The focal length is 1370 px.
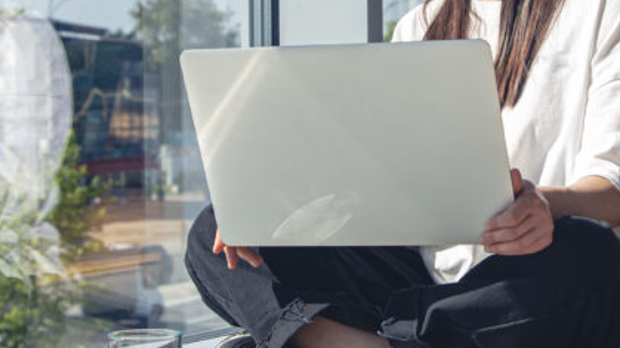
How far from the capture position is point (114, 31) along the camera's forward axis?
2.30 m

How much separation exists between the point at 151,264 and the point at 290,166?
760 mm

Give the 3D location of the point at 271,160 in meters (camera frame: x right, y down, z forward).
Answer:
(-0.05, -0.02, 1.71)

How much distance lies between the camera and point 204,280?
1955 mm

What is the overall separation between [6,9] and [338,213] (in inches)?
27.2

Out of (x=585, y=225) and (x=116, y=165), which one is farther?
(x=116, y=165)

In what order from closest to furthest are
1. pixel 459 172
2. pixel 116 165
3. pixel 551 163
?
1. pixel 459 172
2. pixel 551 163
3. pixel 116 165

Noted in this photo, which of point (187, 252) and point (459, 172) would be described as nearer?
point (459, 172)

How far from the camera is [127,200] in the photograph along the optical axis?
92.1 inches

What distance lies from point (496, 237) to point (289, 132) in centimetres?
28

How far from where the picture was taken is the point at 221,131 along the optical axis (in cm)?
173

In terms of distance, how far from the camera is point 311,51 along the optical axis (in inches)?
64.6

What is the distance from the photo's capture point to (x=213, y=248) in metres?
1.92

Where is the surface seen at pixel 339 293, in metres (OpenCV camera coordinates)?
(0.04, 0.17, 1.94)

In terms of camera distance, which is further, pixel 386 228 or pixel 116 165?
pixel 116 165

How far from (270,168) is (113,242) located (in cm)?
67

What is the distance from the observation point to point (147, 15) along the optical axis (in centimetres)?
238

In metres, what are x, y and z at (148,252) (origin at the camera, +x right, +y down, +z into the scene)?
(-0.28, 0.13, 2.40)

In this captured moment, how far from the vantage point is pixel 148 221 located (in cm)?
239

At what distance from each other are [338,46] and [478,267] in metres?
0.37

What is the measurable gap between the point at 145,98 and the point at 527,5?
0.72 meters

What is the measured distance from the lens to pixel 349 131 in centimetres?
165

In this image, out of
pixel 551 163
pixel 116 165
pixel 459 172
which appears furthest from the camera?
pixel 116 165
